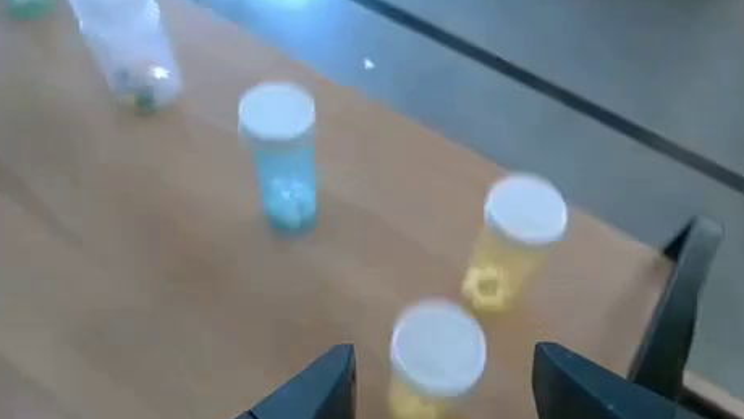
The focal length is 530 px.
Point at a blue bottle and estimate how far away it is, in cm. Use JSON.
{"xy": [280, 154], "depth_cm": 18.4}
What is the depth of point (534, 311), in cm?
22.3
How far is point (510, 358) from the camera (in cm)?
21.1
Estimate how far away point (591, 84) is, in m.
1.754
